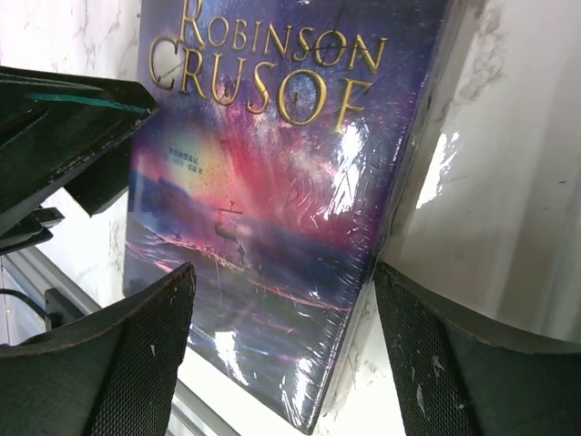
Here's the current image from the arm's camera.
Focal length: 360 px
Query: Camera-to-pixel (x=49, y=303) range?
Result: 0.398 meters
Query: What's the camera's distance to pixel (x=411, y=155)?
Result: 0.130 meters
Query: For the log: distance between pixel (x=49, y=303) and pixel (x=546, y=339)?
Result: 0.467 meters
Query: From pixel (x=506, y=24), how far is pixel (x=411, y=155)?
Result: 0.049 meters
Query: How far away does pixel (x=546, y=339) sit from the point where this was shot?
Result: 0.072 meters
